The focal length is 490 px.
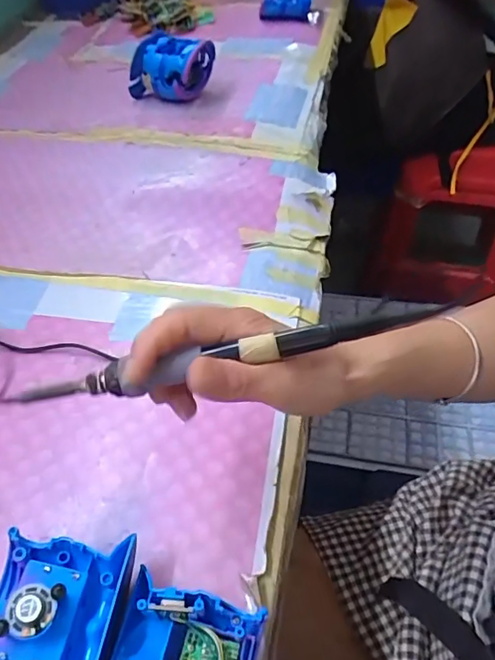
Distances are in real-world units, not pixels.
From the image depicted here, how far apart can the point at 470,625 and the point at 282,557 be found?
15.0cm

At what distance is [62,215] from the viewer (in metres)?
0.542

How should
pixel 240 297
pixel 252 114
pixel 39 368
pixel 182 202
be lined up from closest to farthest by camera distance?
pixel 39 368
pixel 240 297
pixel 182 202
pixel 252 114

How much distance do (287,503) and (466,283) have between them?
1093mm

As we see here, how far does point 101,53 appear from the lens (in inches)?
32.77

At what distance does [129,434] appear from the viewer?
36.2 cm

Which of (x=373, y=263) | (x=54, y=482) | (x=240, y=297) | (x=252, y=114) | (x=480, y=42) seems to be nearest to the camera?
(x=54, y=482)

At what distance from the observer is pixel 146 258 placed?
1.629ft

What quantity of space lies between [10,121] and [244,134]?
37.0 cm

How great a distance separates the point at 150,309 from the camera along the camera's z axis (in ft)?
1.463

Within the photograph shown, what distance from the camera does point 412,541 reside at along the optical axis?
45.4 cm

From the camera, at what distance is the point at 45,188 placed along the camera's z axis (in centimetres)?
55.1

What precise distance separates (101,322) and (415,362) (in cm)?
27.4

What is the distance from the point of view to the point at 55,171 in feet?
1.871

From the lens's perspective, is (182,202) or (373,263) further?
(373,263)

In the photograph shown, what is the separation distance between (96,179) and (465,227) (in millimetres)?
1340

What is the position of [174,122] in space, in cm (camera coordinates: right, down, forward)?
(-9.6, -26.6, 63.5)

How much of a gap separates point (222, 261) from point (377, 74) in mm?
803

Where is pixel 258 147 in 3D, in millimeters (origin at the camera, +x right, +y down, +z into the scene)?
(11, -217, 597)

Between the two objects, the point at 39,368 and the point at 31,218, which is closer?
the point at 39,368

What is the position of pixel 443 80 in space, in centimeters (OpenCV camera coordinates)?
(36.1, -46.3, 96.2)

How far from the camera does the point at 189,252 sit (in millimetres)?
507

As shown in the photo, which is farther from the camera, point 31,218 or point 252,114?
point 252,114
